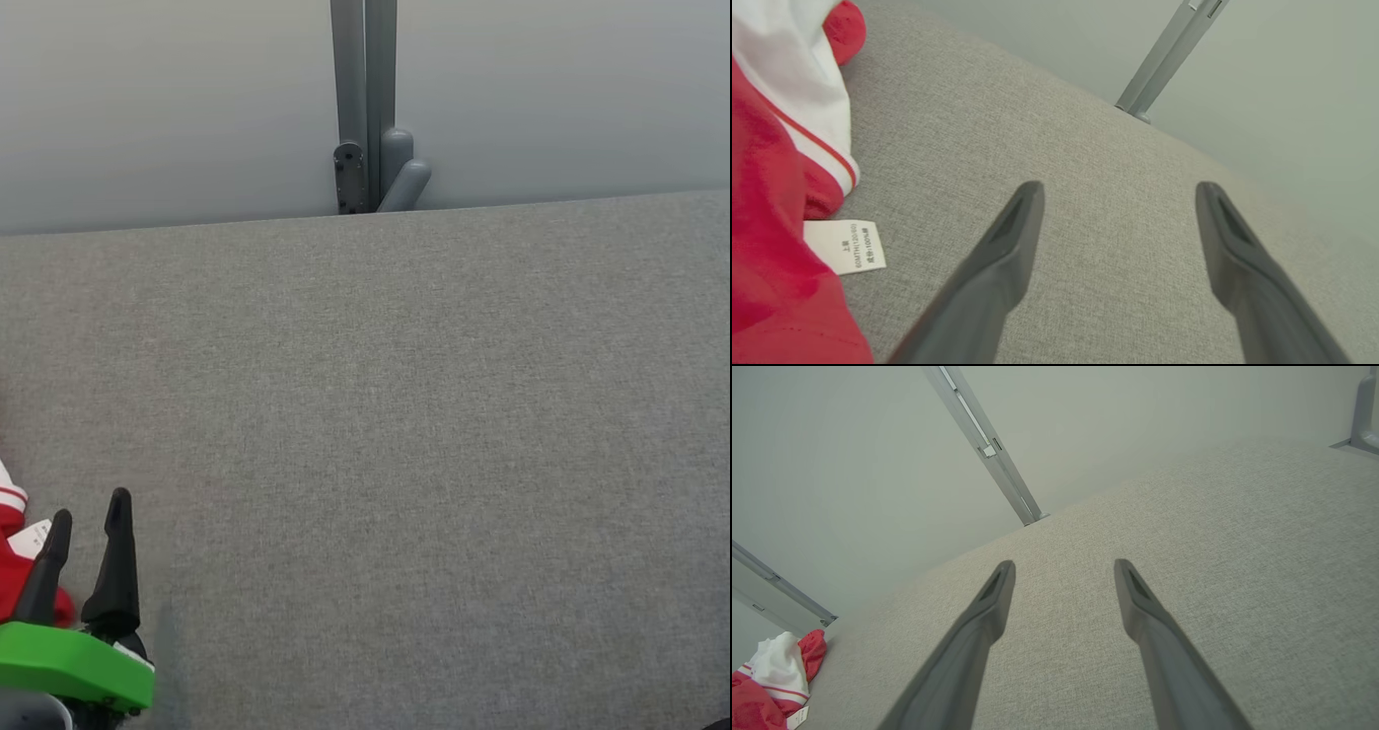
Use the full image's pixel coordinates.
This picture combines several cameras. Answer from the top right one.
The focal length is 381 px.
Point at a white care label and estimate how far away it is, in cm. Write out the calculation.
Location: (845, 247)
Endpoints: (844, 219), (846, 274)
Size in the image = sqrt((846 - 844)**2 + (274 - 219)**2) = 55 px
True size ~ 2.5 cm
Distance from the camera = focal length * true size / size in the image = 381 * 2.5 / 55 = 17.3 cm
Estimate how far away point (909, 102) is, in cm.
24.9
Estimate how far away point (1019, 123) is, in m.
0.297
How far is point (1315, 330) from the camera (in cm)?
6.7
